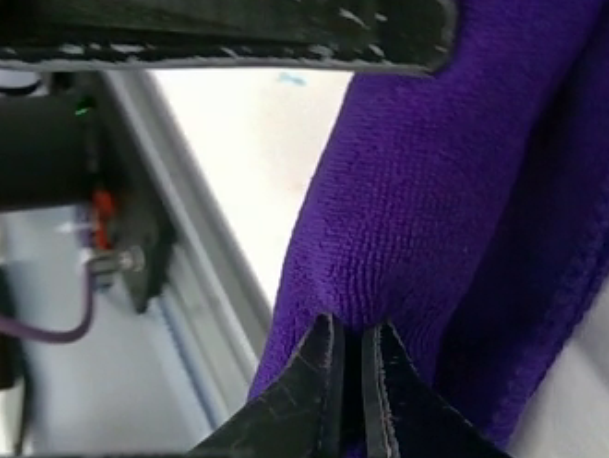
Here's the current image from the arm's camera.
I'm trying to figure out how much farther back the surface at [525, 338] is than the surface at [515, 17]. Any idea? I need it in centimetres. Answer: The camera's distance to the surface at [525, 338] is greater than its distance to the surface at [515, 17] by 3.1 centimeters.
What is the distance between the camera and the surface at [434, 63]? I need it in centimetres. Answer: The surface at [434, 63] lies at roughly 12.2 centimeters from the camera.
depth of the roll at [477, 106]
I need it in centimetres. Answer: The camera depth at the roll at [477, 106] is 12.7 centimeters.
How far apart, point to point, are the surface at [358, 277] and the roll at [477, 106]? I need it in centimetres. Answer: The vector from the surface at [358, 277] to the roll at [477, 106] has a length of 3.8 centimeters.
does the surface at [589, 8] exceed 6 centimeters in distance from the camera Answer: Yes
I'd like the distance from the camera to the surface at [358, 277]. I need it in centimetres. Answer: The image puts the surface at [358, 277] at a depth of 13.4 centimeters.
